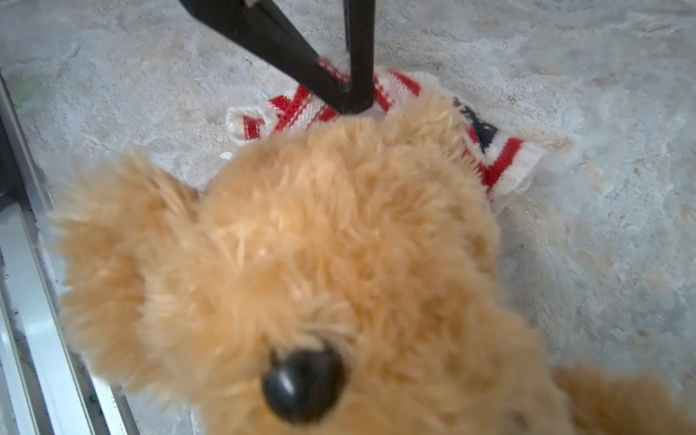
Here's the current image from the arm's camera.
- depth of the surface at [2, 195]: 8.7 in
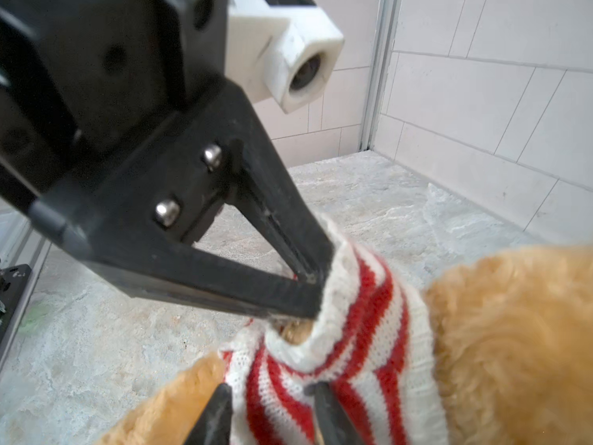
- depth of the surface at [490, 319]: 3.5 in
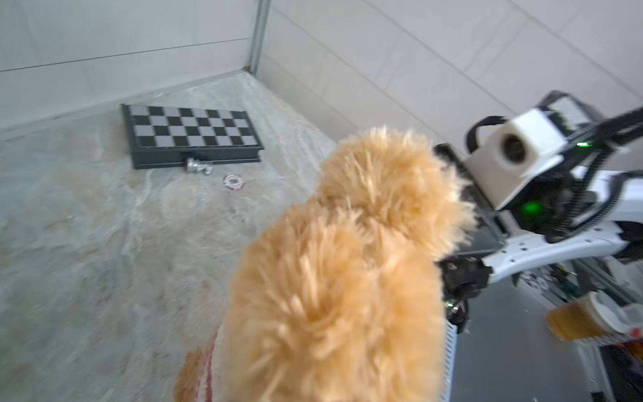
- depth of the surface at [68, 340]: 11.3 in
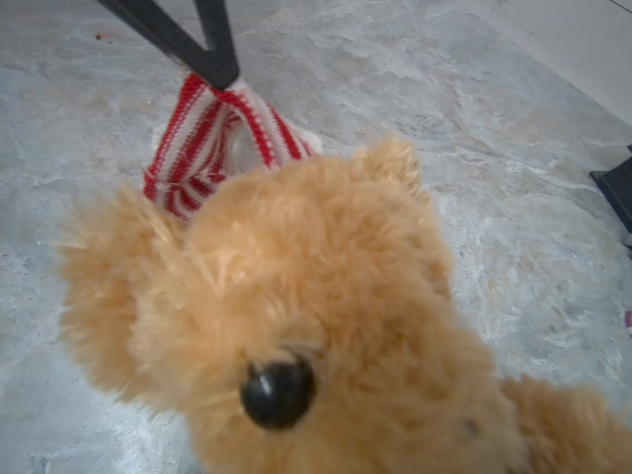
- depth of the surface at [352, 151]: 11.1 in
